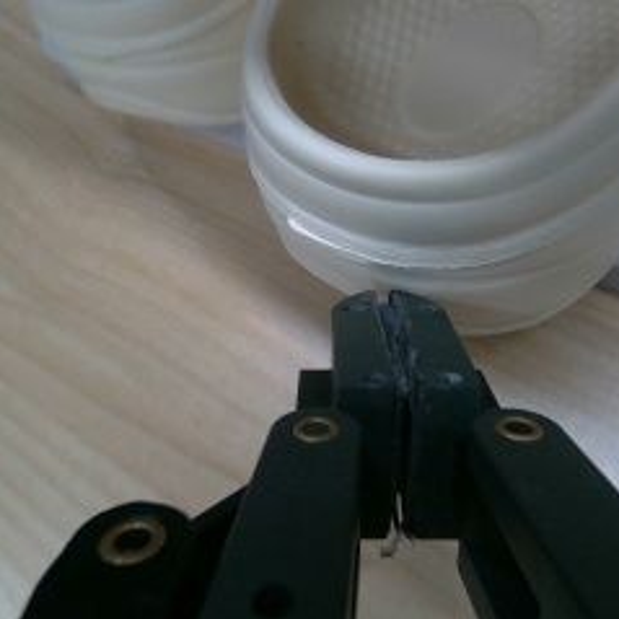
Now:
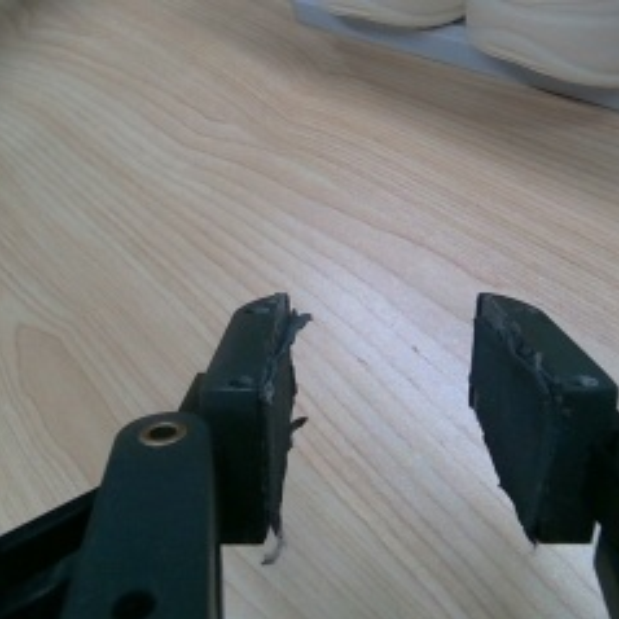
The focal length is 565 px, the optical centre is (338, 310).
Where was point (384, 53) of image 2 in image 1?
[187, 142]
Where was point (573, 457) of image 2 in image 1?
on the gripper
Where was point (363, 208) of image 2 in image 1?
[172, 421]
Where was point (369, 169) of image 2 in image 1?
[176, 350]
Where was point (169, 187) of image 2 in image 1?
out of view
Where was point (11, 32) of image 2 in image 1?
out of view
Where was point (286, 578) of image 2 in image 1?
out of view
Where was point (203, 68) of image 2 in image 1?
out of view
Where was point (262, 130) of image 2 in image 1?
[27, 277]
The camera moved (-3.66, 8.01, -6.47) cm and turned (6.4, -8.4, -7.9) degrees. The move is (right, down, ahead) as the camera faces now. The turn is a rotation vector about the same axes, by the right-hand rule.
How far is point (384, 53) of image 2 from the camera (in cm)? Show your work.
In image 1: (187, 142)
Lens distortion: small
Corrected for the turn = (187, 142) rotated by (-6.4, 8.4, 7.9) degrees = (294, 199)
Parallax in y = 199 − 53 = 146 px
Pixels from centre = 199 − 310 = -111 px
Depth = (focal length × move down − pixels from centre × move ahead) / parallax = (565 × 8.01 − (-111) × (-6.47)) / 146 = (4525.65 − 718.17) / 146 = 3807.48 / 146 = 26.1 cm
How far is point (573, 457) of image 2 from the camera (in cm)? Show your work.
In image 1: it moves with the camera, so can't triangulate
Depth by eye ≈ 7.4 cm
